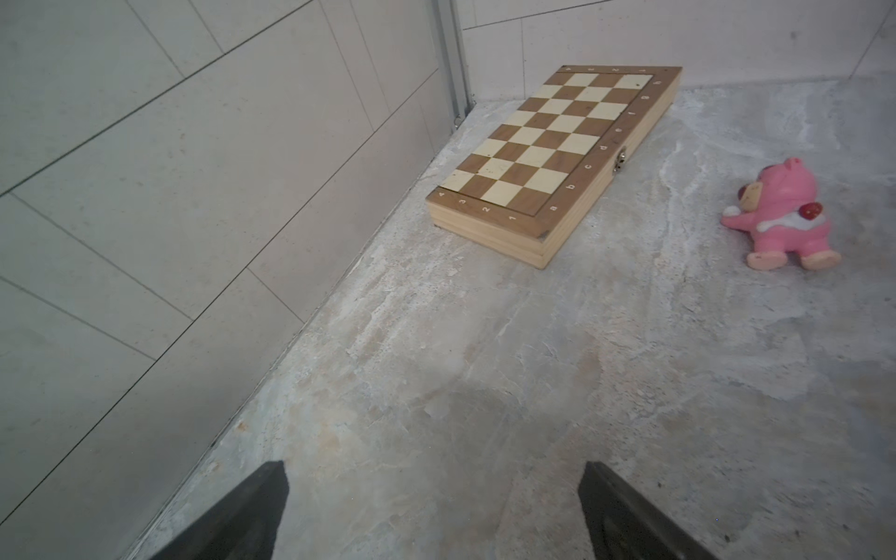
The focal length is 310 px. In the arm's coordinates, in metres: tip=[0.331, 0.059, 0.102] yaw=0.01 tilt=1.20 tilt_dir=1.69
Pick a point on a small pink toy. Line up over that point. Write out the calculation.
Small pink toy: pixel (785, 222)
Spot straight below the gripper: (477, 524)
Gap right in the image ≈ 0.198 m
Gap up in the image ≈ 0.123 m
Image right, in the arm's axes = (cos(yaw), sin(yaw)) = (cos(0.01), sin(0.01)) = (1.000, 0.010)
Image up, in the arm's axes = (-sin(yaw), cos(yaw)) = (-0.010, 1.000)
Move = gap right × image right + gap up × image up = 0.198 × (1.000, 0.010) + 0.123 × (-0.010, 1.000) = (0.197, 0.125) m
Goal = tip + move = (0.331, 0.059) + (0.197, 0.125) = (0.528, 0.184) m
Distance to move = √(0.197² + 0.125²) = 0.233 m
Lined up to begin with (within 0.02 m)? 0.233 ≥ 0.02, so no
